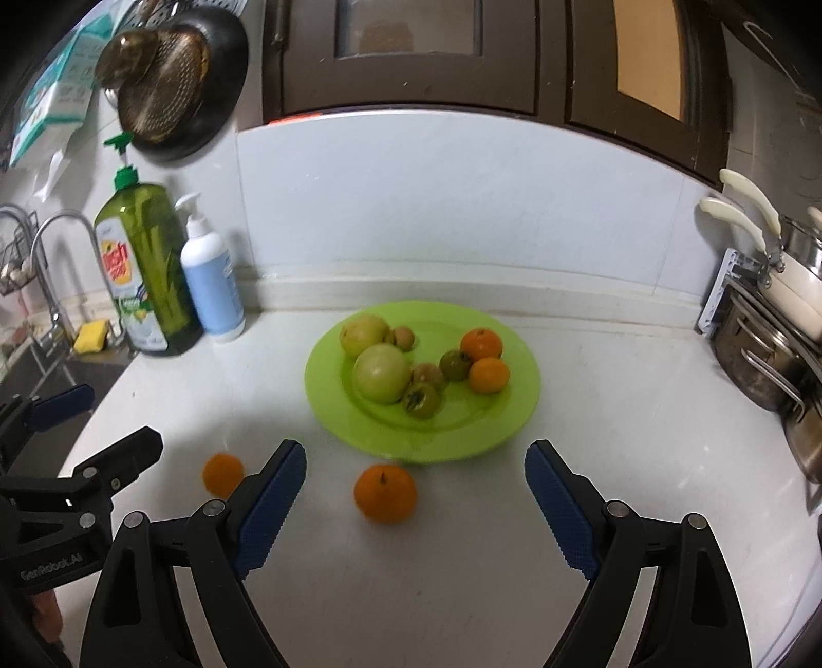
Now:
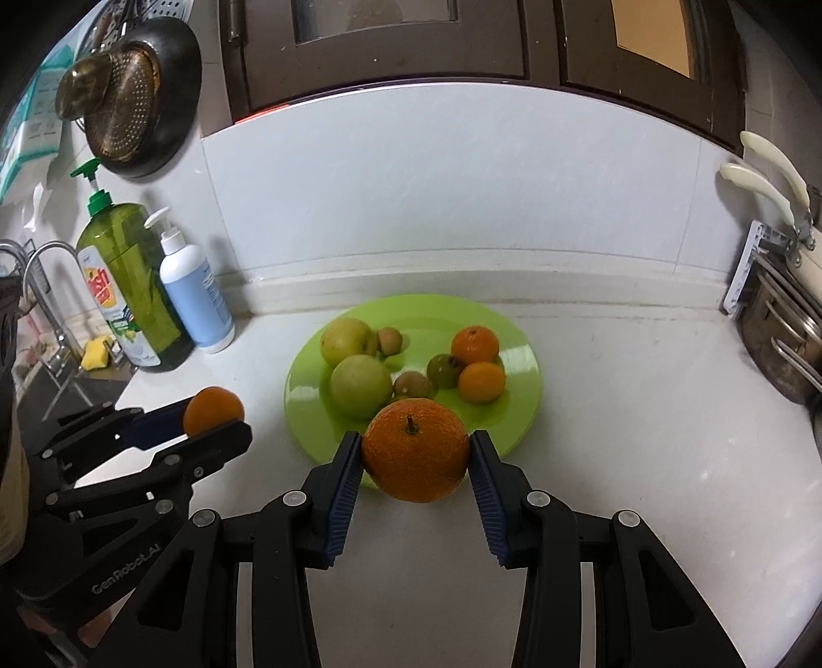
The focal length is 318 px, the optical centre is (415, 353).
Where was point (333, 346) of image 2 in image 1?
[355, 338]
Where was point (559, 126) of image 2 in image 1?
[561, 160]
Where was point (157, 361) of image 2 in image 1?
[164, 345]
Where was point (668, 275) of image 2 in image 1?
[648, 297]
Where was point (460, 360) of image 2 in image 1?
[470, 356]
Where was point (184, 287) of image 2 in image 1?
[203, 273]
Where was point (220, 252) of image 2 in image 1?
[238, 246]
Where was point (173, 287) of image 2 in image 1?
[192, 272]
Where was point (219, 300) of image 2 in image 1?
[235, 291]
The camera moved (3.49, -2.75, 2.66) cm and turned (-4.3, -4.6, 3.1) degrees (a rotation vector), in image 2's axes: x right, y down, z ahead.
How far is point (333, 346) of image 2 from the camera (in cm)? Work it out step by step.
Match in image 1: (355, 338)
Lens distortion: small
With the camera's turn undone = (355, 338) rotated by (4.3, 4.6, -3.1) degrees = (379, 317)
Parallax in x = 379 - 333 = 46 px
Pixels from centre = 379 - 415 = -36 px
Depth = (focal length * move right - pixels from centre * move ahead) / parallax = (318 * 3.49 - (-36) * 2.66) / 46 = (1109.82 - (-95.76)) / 46 = 1205.58 / 46 = 26.2 cm
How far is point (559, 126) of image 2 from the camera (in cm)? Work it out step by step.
Match in image 1: (561, 160)
Lens distortion: too large to triangulate
Depth by eye: about 23.2 cm
